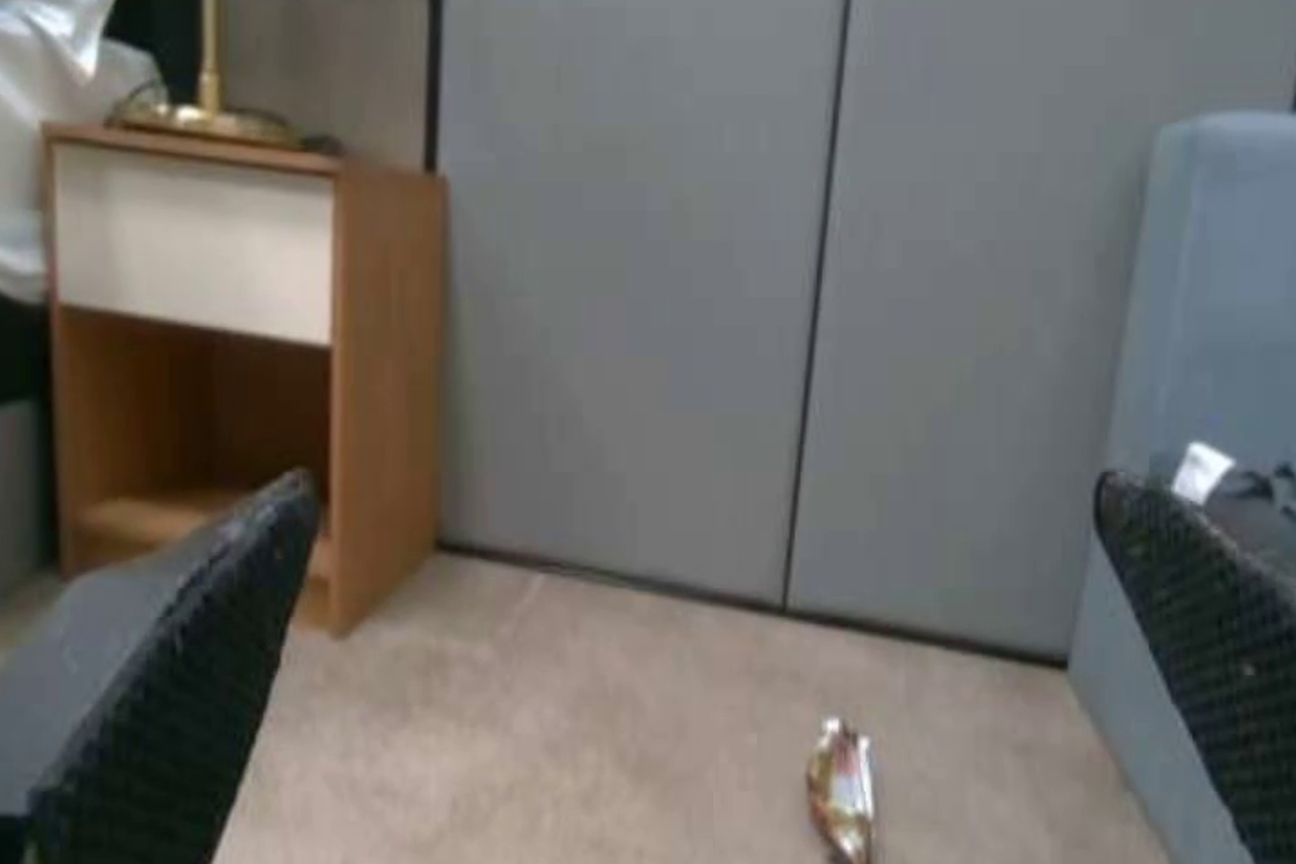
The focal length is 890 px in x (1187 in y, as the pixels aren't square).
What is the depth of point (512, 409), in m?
1.397
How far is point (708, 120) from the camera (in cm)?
124.2
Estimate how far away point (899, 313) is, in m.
1.247
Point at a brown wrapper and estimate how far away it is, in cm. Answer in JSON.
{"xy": [843, 775], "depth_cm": 90.1}
